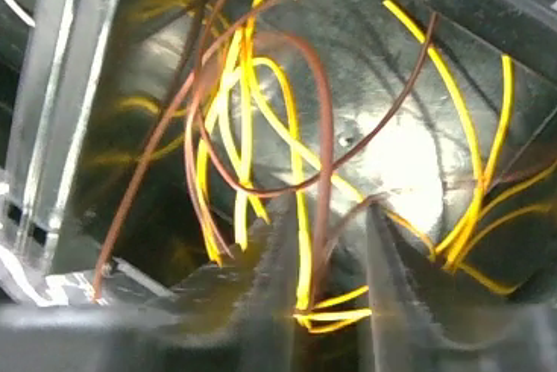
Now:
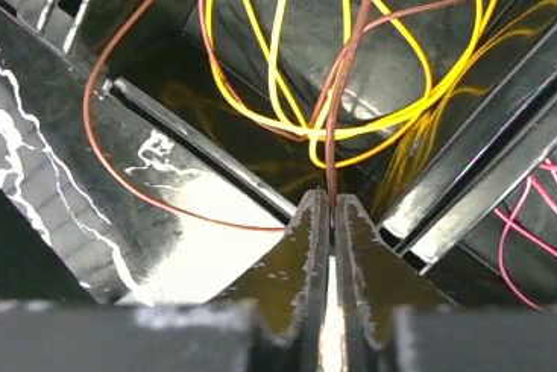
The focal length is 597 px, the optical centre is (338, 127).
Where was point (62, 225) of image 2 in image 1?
hidden
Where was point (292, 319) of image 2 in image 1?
on the gripper
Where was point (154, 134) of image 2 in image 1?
hidden
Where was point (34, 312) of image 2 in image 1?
on the gripper
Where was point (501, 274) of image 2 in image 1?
out of view
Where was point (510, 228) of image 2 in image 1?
out of view
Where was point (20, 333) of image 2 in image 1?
on the gripper
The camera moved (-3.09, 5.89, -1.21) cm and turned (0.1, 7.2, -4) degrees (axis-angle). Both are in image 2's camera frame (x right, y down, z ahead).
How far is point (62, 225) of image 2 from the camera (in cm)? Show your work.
In image 1: hidden, so can't triangulate
Depth by eye: about 31.6 cm
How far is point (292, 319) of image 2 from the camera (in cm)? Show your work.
In image 1: it moves with the camera, so can't triangulate
Depth by eye: about 7.2 cm
